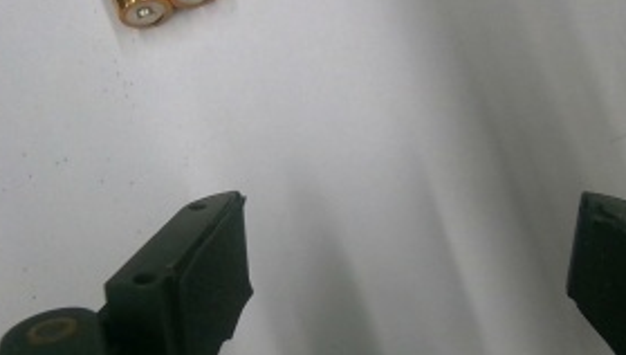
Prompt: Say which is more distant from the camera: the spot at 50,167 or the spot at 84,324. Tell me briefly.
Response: Looks like the spot at 50,167.

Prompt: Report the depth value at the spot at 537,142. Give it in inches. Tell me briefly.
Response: Approximately 5.4 inches.

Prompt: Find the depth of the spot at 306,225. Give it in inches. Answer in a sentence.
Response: Its depth is about 5.4 inches.

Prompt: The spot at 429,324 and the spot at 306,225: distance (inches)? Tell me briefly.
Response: Around 1.7 inches, point to point.

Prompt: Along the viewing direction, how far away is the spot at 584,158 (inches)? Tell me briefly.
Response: 5.3 inches, roughly.

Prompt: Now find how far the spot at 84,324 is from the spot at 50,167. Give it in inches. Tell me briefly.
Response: ~3.5 inches

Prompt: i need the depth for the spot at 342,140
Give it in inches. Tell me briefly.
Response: 5.5 inches from the camera.

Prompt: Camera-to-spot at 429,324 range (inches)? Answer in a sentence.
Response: The depth is 5.2 inches.

